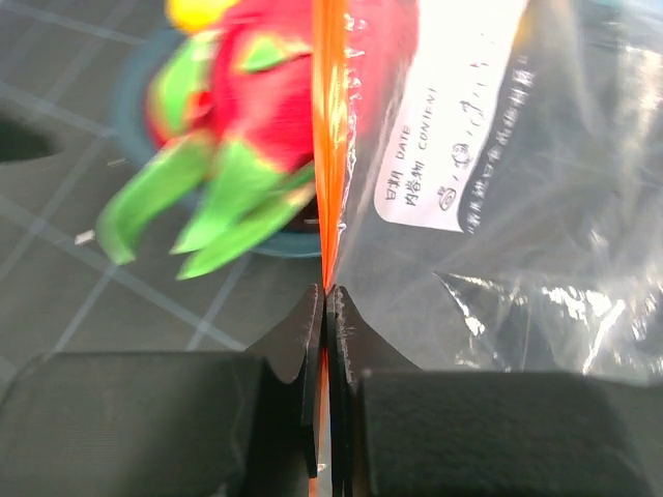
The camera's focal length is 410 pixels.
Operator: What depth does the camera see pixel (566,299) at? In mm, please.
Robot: Roughly 239 mm.
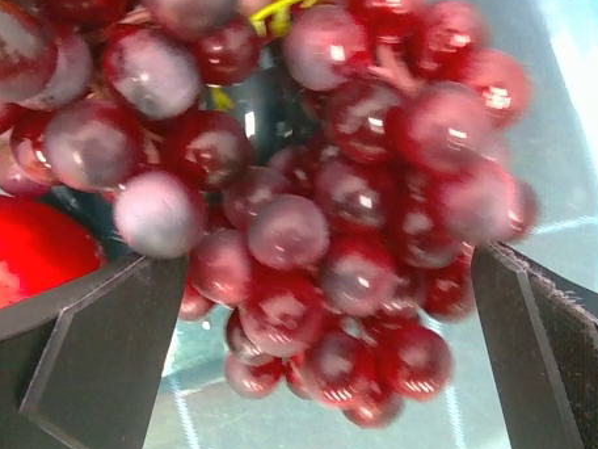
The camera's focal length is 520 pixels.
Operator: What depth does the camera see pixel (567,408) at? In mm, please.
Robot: Roughly 90 mm.
